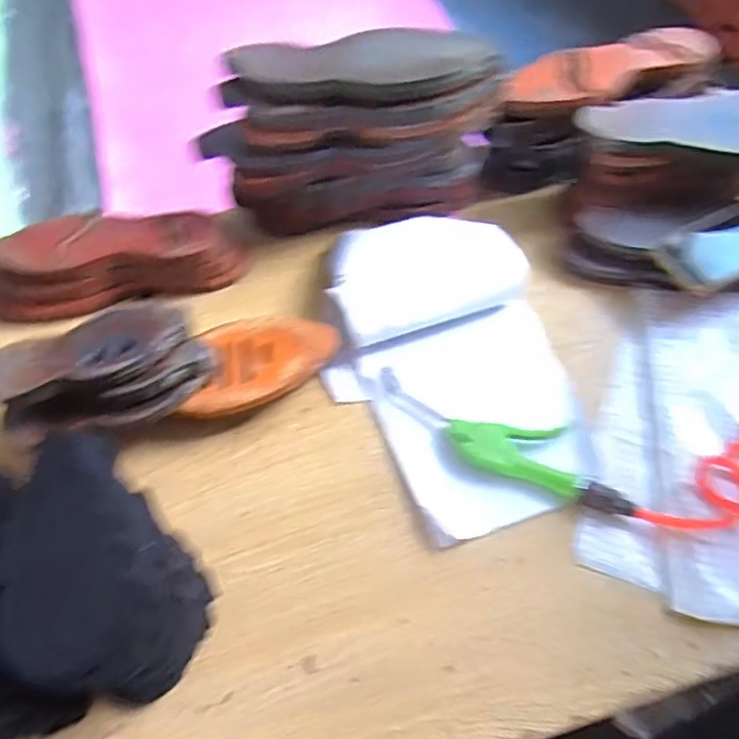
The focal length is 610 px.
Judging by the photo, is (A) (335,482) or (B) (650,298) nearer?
(A) (335,482)

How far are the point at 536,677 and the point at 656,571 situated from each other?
136mm

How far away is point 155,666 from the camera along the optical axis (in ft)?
1.430

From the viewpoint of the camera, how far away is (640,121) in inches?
26.39

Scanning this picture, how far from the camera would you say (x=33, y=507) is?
0.407 m

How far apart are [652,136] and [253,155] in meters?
0.444

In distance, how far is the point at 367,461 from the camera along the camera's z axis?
59.4 centimetres

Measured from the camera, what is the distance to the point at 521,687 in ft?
1.569

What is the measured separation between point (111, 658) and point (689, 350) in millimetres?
597

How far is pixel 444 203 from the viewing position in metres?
0.775

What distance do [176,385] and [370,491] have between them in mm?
209

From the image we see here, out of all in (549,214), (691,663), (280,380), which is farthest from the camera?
(549,214)

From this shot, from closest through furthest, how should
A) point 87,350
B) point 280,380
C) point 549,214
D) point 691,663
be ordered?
point 691,663 < point 87,350 < point 280,380 < point 549,214

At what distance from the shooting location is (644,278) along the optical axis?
0.681 meters

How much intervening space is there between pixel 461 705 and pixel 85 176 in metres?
2.129

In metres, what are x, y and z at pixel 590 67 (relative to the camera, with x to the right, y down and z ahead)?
(0.266, -0.363, 0.728)

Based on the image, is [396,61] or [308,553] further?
[396,61]

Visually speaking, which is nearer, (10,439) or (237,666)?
(237,666)

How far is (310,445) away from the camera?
0.613 metres

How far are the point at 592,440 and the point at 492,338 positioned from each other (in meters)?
0.147

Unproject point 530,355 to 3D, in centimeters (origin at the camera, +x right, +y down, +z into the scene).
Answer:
(16.9, -1.5, 63.7)

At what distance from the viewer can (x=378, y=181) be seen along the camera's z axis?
2.366 ft

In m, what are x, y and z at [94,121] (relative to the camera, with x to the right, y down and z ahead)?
(-0.945, -0.852, 2.083)
